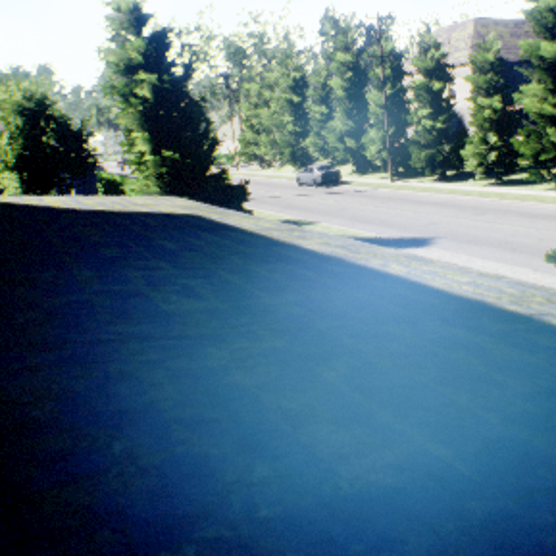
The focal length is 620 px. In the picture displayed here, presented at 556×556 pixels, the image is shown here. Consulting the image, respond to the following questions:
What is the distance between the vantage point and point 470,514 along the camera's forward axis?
5.51 ft

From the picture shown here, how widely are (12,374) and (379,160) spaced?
4496 centimetres

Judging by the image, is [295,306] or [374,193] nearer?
[295,306]

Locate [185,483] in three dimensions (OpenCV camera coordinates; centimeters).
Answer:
(-24, 56, 188)

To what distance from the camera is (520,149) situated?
30535mm

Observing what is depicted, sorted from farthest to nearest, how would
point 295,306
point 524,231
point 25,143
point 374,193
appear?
1. point 374,193
2. point 25,143
3. point 524,231
4. point 295,306

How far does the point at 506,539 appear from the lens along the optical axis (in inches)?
62.8

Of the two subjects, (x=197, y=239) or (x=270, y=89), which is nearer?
(x=197, y=239)

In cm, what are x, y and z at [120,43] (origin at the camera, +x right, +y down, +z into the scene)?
(-588, -894, 2339)

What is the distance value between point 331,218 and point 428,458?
1139 inches

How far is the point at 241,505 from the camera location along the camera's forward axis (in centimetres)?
179

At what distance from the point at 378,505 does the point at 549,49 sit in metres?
32.4

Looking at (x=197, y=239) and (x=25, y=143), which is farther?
(x=25, y=143)

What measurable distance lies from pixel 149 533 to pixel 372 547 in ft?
1.86

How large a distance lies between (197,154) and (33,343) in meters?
20.8

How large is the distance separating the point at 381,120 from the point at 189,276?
4346 cm

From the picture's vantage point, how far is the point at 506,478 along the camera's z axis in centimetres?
185

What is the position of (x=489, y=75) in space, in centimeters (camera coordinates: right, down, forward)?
(1260, -1204, 3414)

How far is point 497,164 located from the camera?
116 ft

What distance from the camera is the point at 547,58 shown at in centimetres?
2955

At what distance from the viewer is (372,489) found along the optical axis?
179 cm

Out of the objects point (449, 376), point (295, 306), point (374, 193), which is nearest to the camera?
point (449, 376)

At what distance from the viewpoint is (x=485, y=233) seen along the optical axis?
2248 centimetres
